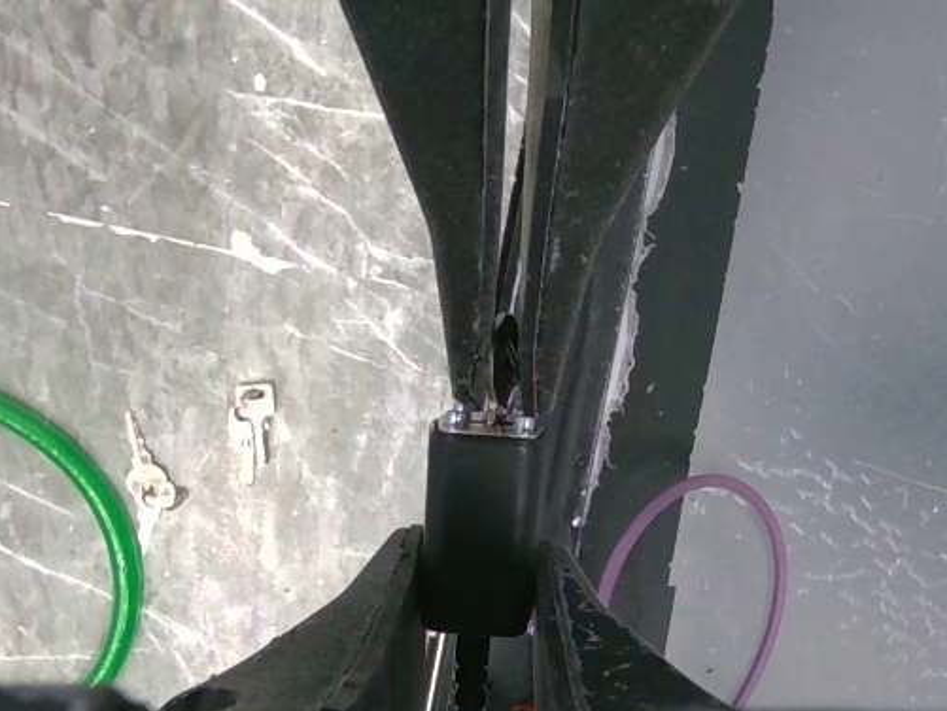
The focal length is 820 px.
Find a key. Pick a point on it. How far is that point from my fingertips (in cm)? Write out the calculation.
Where the fingertips would meet: at (488, 555), depth ≈ 14.9 cm
Key: at (254, 407), depth ≈ 41.1 cm
Ahead = object depth - fingertip depth = 41.1 - 14.9 = 26.2 cm
Right of the fingertips ≈ -12.9 cm
Down from the fingertips ≈ -4.3 cm
Total distance = √(ahead² + right² + down²) = √(26.2² + (-12.9)² + (-4.3)²) = 29.5 cm
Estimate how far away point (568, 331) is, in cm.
11.6
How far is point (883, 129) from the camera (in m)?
0.472
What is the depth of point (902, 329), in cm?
48.7
